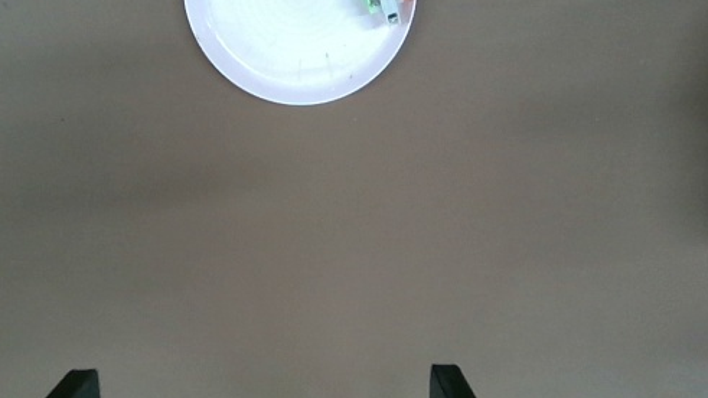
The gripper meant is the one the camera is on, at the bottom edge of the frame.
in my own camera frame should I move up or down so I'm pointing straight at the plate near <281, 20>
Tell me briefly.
Up, in its own frame.
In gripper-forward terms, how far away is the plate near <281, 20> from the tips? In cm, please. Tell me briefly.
31.5 centimetres along the approach axis.
